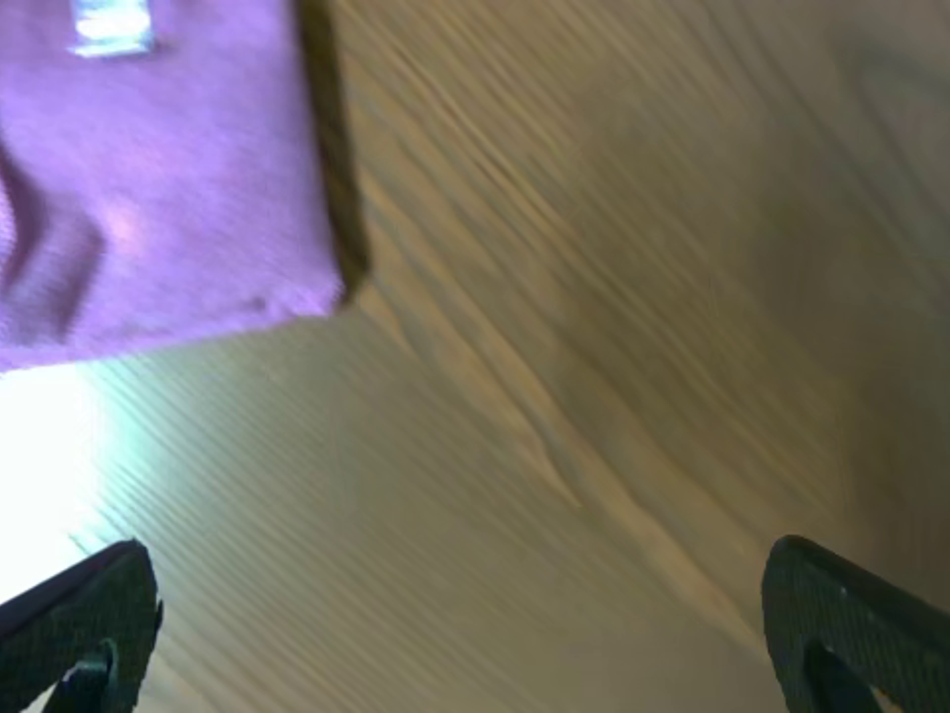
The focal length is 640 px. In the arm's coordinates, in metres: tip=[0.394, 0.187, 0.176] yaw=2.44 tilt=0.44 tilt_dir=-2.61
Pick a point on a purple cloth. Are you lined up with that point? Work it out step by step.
Purple cloth: pixel (80, 197)
Where the gripper would land: (384, 427)
Error right in the image: about -0.107 m
Error up in the image: about 0.086 m
Image right, in the arm's axes = (cos(yaw), sin(yaw)) = (cos(2.44), sin(2.44)) = (-0.764, 0.645)
Image up, in the arm's axes = (-sin(yaw), cos(yaw)) = (-0.645, -0.764)
Move = error right * image right + error up * image up = -0.107 * (-0.764, 0.645) + 0.086 * (-0.645, -0.764) = (0.026, -0.135) m
Goal = tip + move = (0.394, 0.187) + (0.026, -0.135) = (0.420, 0.052) m
Length of the move = sqrt(0.026^2 + (-0.135)^2) = 0.137 m
Lined up (within 0.02 m)? 0.137 >= 0.02, so no
